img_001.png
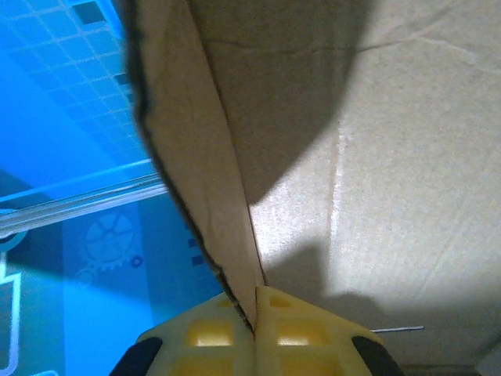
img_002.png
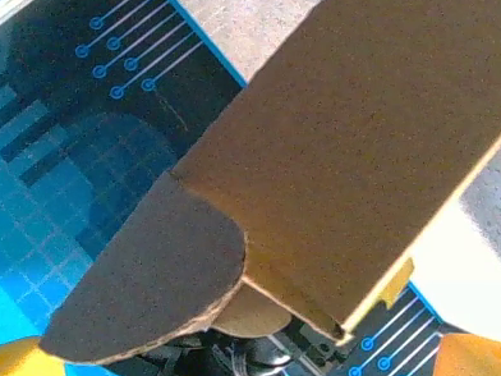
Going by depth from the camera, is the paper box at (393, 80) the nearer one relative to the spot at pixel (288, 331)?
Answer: Yes.
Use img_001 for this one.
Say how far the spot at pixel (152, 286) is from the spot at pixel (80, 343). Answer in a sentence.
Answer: It comes to 18 centimetres.
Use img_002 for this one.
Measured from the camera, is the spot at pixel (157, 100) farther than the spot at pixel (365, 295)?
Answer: Yes.
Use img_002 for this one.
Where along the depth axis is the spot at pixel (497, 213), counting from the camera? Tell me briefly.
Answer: Looks like 33 centimetres.
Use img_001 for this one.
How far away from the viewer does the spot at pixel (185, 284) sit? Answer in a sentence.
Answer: Its depth is about 68 centimetres.
